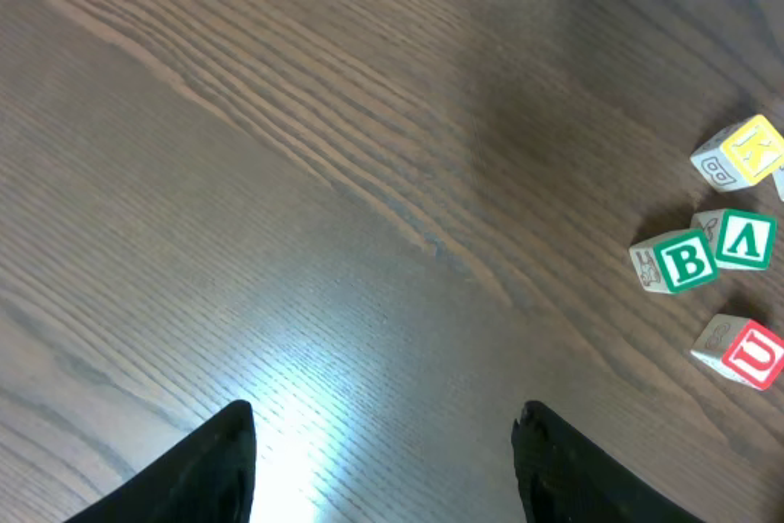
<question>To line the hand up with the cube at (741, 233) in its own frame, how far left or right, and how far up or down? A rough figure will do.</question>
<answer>20 cm right; 3 cm down.</answer>
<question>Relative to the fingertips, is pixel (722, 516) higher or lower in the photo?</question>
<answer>Lower.</answer>
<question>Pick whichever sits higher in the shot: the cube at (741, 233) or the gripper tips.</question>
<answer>The cube at (741, 233).</answer>
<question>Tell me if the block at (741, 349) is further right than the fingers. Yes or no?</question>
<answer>Yes.</answer>
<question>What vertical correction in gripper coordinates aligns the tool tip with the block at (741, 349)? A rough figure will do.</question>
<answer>9 cm down.</answer>
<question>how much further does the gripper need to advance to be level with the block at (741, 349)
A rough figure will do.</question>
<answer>About 15 cm.</answer>
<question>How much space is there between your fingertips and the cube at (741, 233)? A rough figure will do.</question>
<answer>About 27 cm.</answer>
